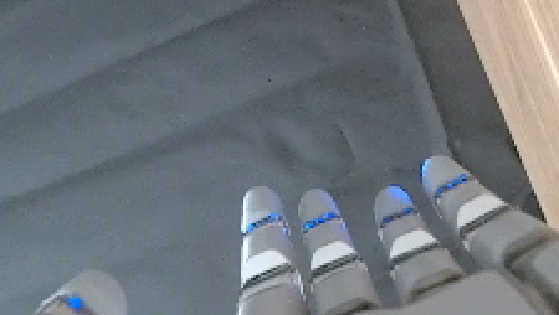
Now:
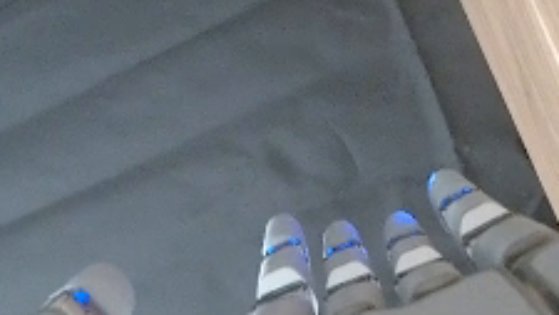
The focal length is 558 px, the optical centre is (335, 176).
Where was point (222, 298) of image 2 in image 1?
[217, 277]
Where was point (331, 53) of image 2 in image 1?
[333, 46]
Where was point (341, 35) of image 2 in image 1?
[343, 30]
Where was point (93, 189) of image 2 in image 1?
[98, 168]
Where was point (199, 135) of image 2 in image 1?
[204, 119]
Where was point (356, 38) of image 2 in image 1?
[357, 33]
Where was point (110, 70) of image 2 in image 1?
[120, 54]
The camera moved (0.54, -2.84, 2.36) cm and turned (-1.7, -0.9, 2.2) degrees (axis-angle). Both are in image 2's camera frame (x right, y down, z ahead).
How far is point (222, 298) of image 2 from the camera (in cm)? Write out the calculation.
Same point in image 1: (217, 277)
Lens distortion: small, but non-square pixels can throw off triangulation
Depth ≈ 58.1 cm
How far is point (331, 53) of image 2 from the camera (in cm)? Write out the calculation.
Same point in image 1: (333, 46)
Lens distortion: small, but non-square pixels can throw off triangulation
Depth ≈ 54.4 cm
